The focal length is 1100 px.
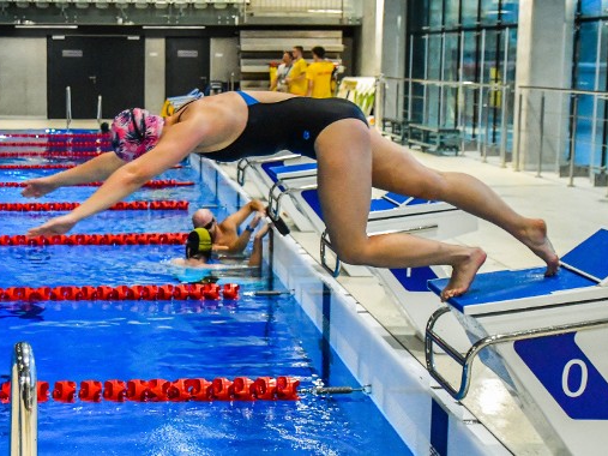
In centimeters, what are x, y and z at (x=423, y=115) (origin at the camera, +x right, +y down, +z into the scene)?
(215, -201, 1966)

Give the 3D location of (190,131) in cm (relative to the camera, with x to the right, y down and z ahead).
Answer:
(-39, -33, 372)

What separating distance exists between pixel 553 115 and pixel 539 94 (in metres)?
0.44

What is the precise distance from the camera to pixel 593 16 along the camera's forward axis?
14.1 m

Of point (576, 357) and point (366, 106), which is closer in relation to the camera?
point (576, 357)

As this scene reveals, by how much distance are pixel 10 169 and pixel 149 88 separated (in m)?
12.4

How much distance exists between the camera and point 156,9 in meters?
26.3

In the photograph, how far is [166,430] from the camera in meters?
4.76

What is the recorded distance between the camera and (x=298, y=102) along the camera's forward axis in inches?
158

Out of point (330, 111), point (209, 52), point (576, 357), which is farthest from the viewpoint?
point (209, 52)

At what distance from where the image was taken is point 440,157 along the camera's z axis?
54.1ft

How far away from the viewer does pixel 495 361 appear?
357 centimetres

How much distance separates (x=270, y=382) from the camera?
5.23 meters

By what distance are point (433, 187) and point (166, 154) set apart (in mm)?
1013

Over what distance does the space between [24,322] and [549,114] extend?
30.2 feet

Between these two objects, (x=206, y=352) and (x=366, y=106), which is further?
(x=366, y=106)

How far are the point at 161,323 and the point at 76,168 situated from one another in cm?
267

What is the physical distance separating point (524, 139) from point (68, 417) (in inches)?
402

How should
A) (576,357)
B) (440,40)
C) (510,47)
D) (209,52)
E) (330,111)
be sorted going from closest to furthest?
(576,357)
(330,111)
(510,47)
(440,40)
(209,52)

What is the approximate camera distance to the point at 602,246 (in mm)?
3818

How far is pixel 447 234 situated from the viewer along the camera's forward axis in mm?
5390

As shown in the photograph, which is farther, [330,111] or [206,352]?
[206,352]

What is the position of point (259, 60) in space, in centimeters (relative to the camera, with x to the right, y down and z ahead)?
(-104, -390, 2557)
